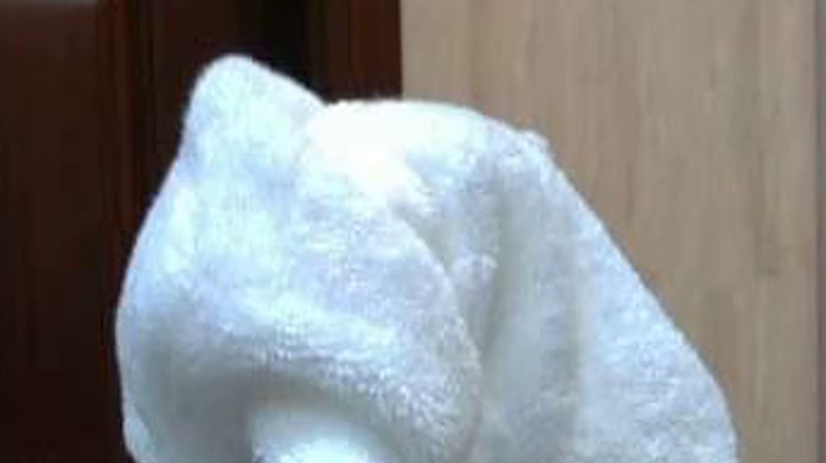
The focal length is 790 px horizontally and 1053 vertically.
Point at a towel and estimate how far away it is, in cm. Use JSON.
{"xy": [411, 329], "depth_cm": 19.2}
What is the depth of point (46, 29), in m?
0.699
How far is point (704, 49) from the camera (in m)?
0.795
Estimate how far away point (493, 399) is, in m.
0.217
